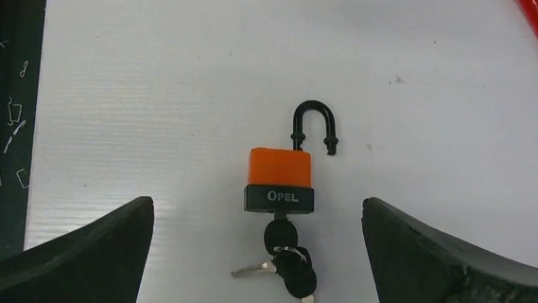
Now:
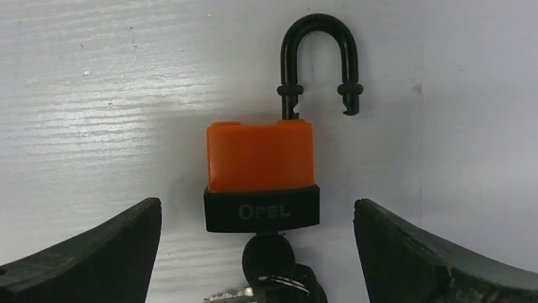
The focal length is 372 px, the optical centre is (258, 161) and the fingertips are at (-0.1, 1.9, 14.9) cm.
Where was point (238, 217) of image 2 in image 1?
[267, 199]
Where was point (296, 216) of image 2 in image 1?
[301, 203]
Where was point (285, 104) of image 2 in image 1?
[295, 143]
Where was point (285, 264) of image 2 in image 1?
[292, 241]
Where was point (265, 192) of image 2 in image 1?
[284, 185]
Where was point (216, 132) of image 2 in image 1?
[257, 150]
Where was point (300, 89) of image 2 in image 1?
[303, 136]
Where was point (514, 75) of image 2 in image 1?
[422, 145]
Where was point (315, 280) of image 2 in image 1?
[310, 260]
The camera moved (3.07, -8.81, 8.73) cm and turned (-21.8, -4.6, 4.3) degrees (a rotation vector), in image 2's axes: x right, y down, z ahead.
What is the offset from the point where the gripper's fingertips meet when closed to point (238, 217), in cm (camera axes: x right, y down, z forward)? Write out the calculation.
Match in image 1: (267, 199)
Lens distortion: small
Without the rotation = (267, 199) rotated by (21.8, 4.6, -4.3) degrees = (296, 52)
Parallax in y = 52 - 217 = -165 px
Pixels from centre = 52 - 161 = -109 px
Depth = (focal length * move down - pixels from centre * move ahead) / parallax = (372 * (-8.81) - (-109) * 8.73) / (-165) = (-3277.32 - (-951.57)) / (-165) = -2325.75 / (-165) = 14.1 cm
Right of the camera = (x - centre x) * depth / focal length = (238 - 258) * 14.1 / 372 = -0.8 cm
Down from the camera = (y - centre y) * depth / focal length = (217 - 161) * 14.1 / 372 = 2.1 cm
From the fingertips = (right, down, depth) - fingertips = (-0.8, 2.1, 14.1) - (-0.1, 1.9, 14.9) = (-0.7, 0.2, -0.8) cm
Between the fingers? yes
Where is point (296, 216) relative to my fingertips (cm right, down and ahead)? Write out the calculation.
Match in image 1: (301, 203)
Lens distortion: small
Without the rotation = (301, 203) rotated by (21.8, 4.6, -4.3) degrees = (332, 54)
Parallax in y = 54 - 216 = -162 px
Pixels from centre = 54 - 161 = -107 px
Depth = (focal length * move down - pixels from centre * move ahead) / parallax = (372 * (-8.81) - (-107) * 8.73) / (-162) = (-3277.32 - (-934.11)) / (-162) = -2343.21 / (-162) = 14.5 cm
Right of the camera = (x - centre x) * depth / focal length = (296 - 258) * 14.5 / 372 = 1.5 cm
Down from the camera = (y - centre y) * depth / focal length = (216 - 161) * 14.5 / 372 = 2.1 cm
From the fingertips = (right, down, depth) - fingertips = (1.5, 2.1, 14.5) - (-0.1, 1.9, 14.9) = (1.6, 0.2, -0.4) cm
Between the fingers? yes
